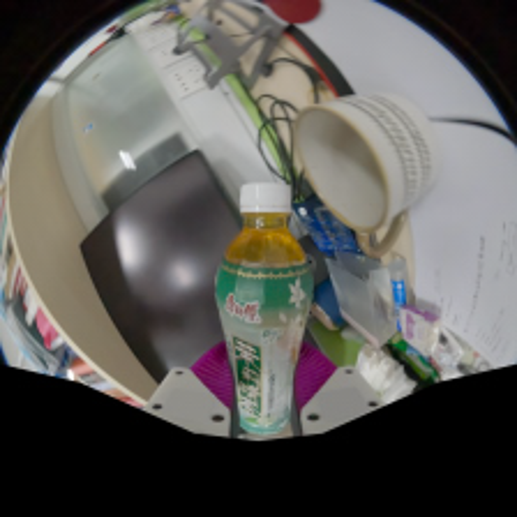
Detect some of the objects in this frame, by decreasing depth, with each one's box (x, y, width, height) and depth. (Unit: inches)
- blue snack packet: [293, 196, 69, 60], 11.8 in
- white ceramic mug: [295, 95, 144, 163], 5.6 in

